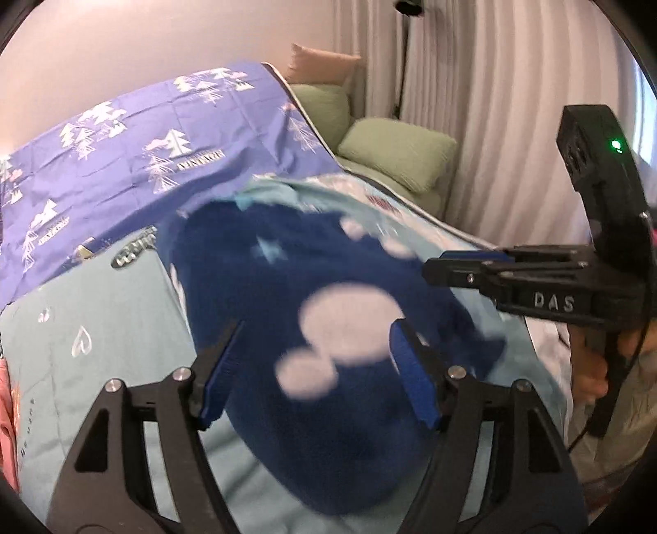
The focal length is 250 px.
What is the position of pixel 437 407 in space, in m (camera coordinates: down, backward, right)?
(0.045, -0.061, 0.036)

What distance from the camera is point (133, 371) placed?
0.199 metres

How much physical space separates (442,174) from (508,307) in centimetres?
95.9

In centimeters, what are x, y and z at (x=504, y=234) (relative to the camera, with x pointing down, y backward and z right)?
(-11.8, -91.8, 84.5)

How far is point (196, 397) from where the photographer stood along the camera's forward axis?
0.065 m

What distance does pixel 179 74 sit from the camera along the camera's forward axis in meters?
0.824

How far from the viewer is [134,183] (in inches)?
24.28

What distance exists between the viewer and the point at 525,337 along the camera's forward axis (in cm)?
22.2

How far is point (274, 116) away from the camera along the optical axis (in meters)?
0.937

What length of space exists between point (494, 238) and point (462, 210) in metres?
0.208

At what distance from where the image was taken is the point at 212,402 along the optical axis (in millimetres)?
67

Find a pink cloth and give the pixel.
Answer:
[8, 419]

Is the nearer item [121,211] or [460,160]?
[121,211]

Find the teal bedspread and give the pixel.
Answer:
[103,329]

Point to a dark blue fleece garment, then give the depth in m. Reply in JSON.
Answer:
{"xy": [312, 312], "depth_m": 0.161}

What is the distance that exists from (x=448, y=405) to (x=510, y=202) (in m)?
1.153

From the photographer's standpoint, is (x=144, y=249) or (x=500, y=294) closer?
(x=500, y=294)

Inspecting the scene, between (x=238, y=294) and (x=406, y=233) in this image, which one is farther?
(x=406, y=233)

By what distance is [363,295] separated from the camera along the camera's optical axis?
17.2cm

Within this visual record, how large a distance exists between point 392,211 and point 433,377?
62.2cm
